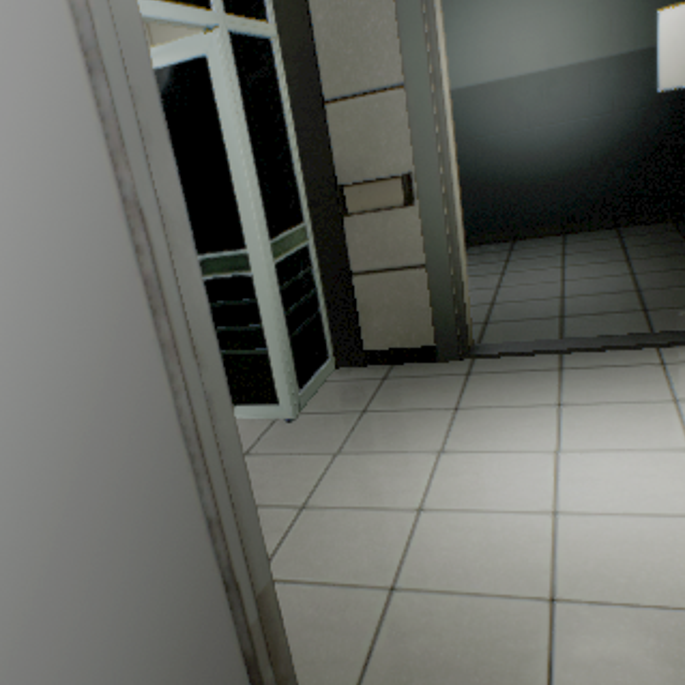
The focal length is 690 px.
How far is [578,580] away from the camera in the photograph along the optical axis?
2.17 meters

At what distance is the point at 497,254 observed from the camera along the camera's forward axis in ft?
23.5

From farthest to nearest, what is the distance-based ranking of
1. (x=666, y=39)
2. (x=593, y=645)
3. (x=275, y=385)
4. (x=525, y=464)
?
(x=666, y=39) → (x=275, y=385) → (x=525, y=464) → (x=593, y=645)

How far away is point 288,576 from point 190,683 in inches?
57.4

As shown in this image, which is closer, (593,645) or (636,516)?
(593,645)

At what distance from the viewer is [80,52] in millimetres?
830

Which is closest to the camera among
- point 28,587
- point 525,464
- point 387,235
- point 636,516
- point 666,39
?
point 28,587

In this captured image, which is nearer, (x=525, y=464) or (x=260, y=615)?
(x=260, y=615)

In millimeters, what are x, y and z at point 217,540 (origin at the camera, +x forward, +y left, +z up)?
(1132, 214, -339)

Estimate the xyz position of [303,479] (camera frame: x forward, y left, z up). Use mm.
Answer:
(3106, 186, -640)

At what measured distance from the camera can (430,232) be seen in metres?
4.11

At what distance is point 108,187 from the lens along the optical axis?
0.86 meters

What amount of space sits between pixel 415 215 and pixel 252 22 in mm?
1356

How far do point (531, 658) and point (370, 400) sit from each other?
7.01 feet

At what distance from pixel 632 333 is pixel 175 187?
3.64 m

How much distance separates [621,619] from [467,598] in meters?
0.44

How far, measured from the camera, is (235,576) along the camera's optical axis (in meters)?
1.15

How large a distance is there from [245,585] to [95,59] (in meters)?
0.87

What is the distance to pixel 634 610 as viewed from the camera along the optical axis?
2.01 metres

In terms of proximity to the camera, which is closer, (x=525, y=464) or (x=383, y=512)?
(x=383, y=512)

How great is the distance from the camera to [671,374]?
3607 mm

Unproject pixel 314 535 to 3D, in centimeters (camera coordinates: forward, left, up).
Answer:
(264, 12, -77)

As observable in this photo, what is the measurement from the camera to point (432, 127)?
3930mm
